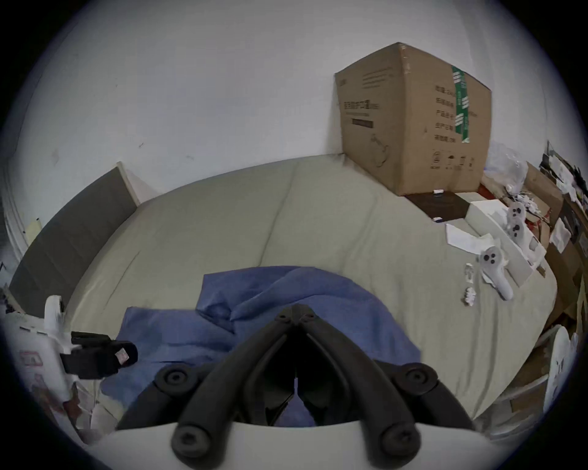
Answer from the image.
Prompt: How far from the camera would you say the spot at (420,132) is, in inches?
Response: 14.3 inches

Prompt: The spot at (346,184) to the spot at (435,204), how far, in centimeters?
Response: 32.0 centimeters

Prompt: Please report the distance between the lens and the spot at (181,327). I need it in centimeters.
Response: 23.5 centimeters

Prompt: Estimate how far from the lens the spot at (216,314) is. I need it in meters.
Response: 0.249 meters

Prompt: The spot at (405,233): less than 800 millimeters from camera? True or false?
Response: True

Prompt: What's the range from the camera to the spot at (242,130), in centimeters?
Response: 83.6 centimeters

